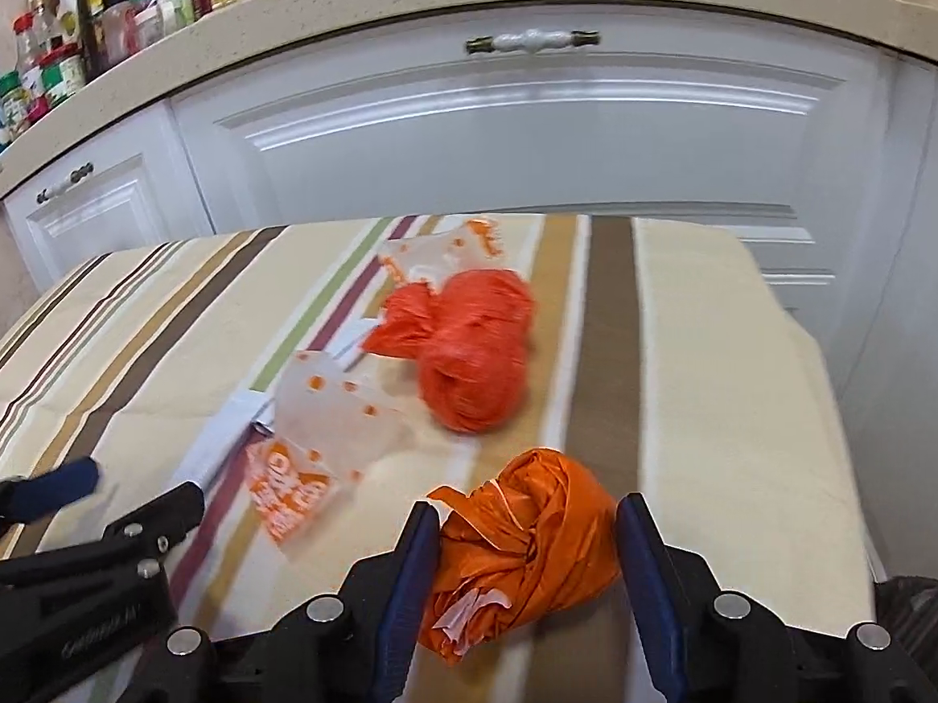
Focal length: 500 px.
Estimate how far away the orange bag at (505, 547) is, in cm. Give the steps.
Real span ≈ 3.4 cm
Edges: (477, 487), (538, 617)
Span in pixels = sqrt((538 - 477)^2 + (617 - 487)^2) = 144 px
Depth = focal length * real span / span in pixels = 500 * 3.4 / 144 = 11.8 cm
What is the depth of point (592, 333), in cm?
23.4
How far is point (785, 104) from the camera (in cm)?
40.5
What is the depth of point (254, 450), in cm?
18.6
